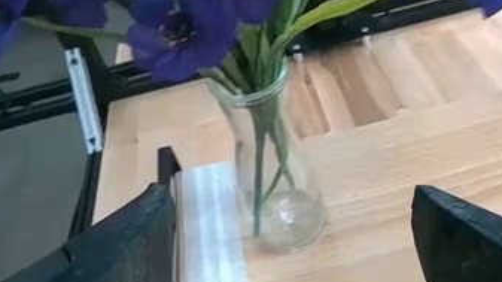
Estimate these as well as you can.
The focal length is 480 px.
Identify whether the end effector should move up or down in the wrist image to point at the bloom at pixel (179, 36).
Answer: Up
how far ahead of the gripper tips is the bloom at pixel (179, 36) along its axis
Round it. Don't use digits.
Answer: Six centimetres
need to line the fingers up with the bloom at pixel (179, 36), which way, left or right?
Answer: Left
